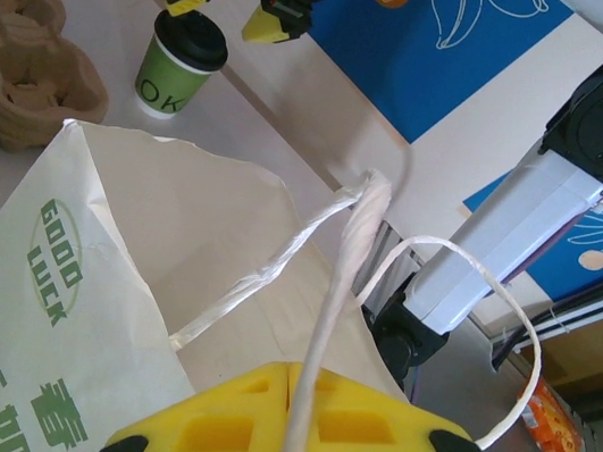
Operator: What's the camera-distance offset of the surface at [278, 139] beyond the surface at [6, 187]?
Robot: 32.4 centimetres
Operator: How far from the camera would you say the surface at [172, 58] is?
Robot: 48.1 centimetres
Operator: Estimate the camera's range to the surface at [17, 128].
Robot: 36.4 centimetres
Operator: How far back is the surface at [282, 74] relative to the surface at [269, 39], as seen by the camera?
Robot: 24.5 centimetres
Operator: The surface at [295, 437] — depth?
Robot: 6.3 centimetres
